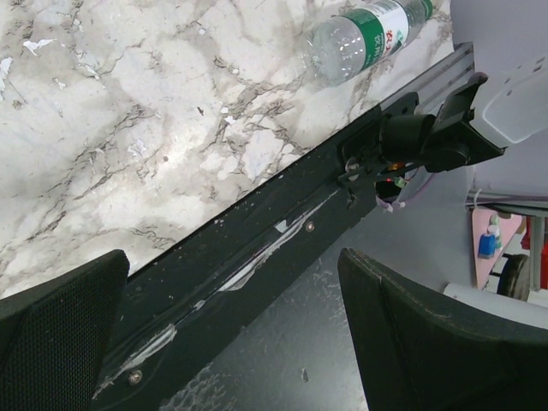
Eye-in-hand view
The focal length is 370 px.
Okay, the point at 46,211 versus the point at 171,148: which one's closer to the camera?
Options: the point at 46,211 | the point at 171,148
the point at 46,211
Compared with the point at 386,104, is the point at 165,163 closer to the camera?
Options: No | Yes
Yes
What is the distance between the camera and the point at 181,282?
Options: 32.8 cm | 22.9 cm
32.8 cm
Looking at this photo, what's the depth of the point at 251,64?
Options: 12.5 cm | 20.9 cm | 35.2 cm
35.2 cm
